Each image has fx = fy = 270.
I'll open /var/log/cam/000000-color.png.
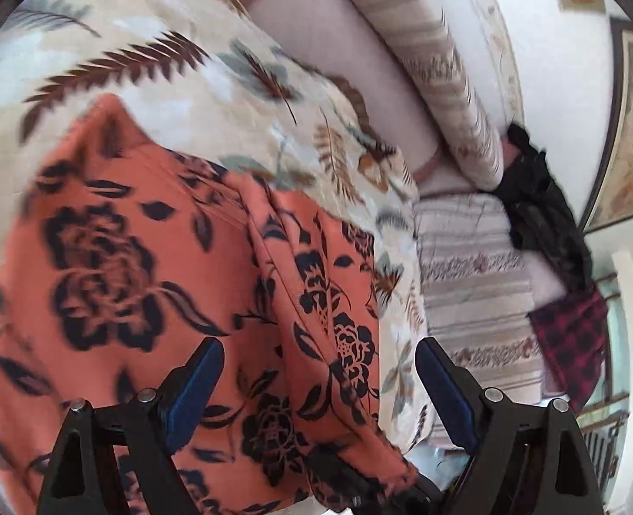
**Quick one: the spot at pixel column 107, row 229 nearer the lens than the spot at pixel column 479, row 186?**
Yes.

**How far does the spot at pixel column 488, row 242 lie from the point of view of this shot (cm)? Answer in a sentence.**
From the lens, the spot at pixel column 488, row 242 is about 66.6 cm away.

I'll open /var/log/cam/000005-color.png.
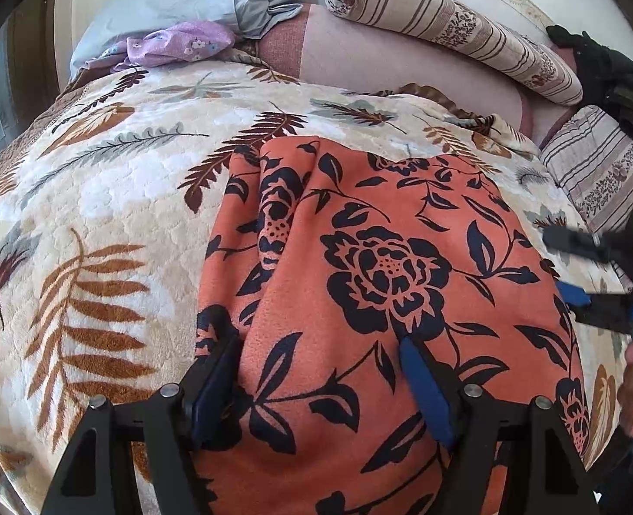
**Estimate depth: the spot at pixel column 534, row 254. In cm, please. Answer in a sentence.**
The depth of the spot at pixel column 534, row 254 is 14.9 cm.

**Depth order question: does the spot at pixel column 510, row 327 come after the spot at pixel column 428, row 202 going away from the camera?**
No.

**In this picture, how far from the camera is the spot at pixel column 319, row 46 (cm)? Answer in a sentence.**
The distance from the camera to the spot at pixel column 319, row 46 is 43.6 cm.

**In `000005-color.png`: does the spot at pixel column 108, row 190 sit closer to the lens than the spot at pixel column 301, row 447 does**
No.

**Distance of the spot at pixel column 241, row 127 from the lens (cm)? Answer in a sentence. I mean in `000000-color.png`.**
Looking through the camera, the spot at pixel column 241, row 127 is about 22.4 cm away.

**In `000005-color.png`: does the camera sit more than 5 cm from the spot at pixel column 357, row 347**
Yes.

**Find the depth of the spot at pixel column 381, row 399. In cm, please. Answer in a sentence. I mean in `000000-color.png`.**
Along the camera's viewing axis, the spot at pixel column 381, row 399 is 32.2 cm out.

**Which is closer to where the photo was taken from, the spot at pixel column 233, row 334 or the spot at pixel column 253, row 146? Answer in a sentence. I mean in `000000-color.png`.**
Depth-wise, of the spot at pixel column 233, row 334 and the spot at pixel column 253, row 146, the nearer is the spot at pixel column 233, row 334.

